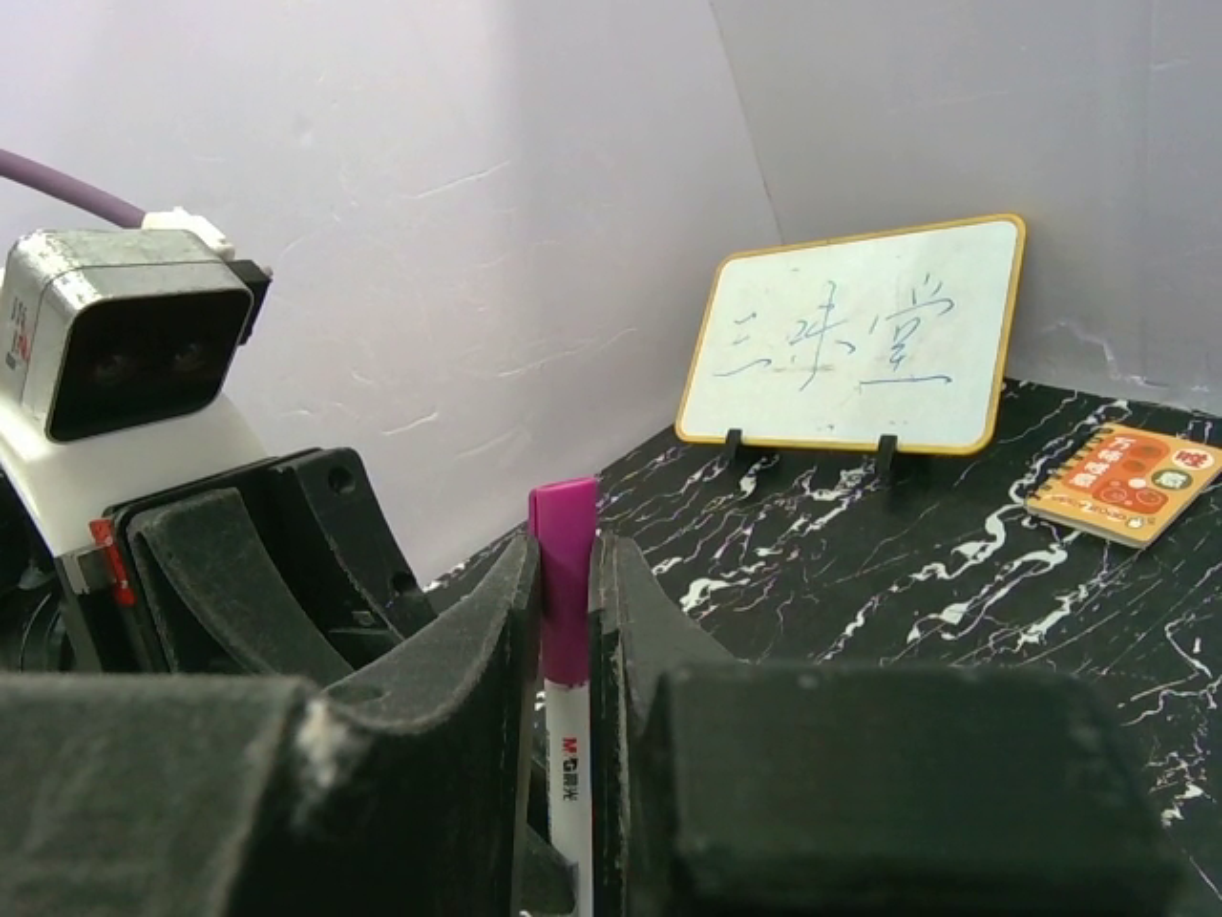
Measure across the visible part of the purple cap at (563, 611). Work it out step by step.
Actual span ≈ 4.0 cm
Edges: (563, 482), (563, 682)
Span in pixels = 682 - 482 = 200 px
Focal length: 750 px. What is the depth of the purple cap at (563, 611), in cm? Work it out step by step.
Depth = focal length · actual span / span in pixels = 750 · 4.0 / 200 = 15.0 cm
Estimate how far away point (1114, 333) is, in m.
0.59
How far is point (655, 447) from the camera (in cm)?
81.3
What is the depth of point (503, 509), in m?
0.82
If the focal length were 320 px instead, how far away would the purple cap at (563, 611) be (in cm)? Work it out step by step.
Depth = focal length · actual span / span in pixels = 320 · 4.0 / 200 = 6.4 cm
